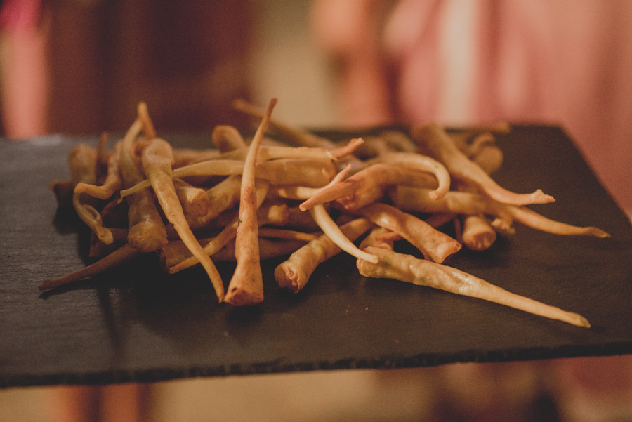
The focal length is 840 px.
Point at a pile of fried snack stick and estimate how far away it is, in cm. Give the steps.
Location: (300, 205)
Edge pixels: (52, 188), (604, 234)
Apparent size = √((604 − 52)² + (234 − 188)²) = 554 px
Real size ≈ 24.0 cm
Depth = focal length × real size ÷ apparent size = 840 × 24.0 ÷ 554 = 36.4 cm
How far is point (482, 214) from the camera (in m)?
0.378
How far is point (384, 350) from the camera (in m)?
0.314
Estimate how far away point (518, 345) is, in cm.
31.6
